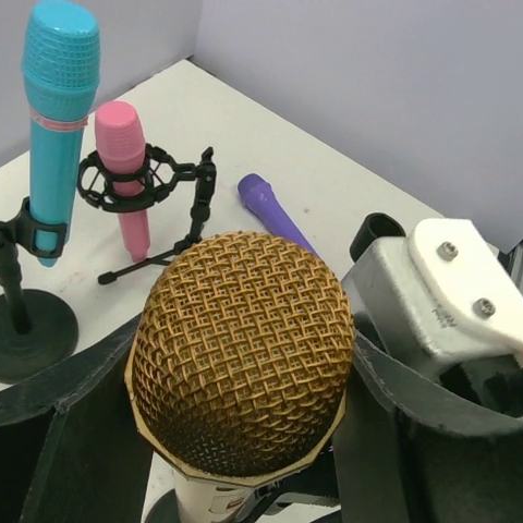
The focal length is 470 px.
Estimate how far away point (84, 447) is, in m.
0.082
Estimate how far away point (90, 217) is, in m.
0.657
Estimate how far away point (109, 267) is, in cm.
61.9
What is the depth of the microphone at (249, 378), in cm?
10.1
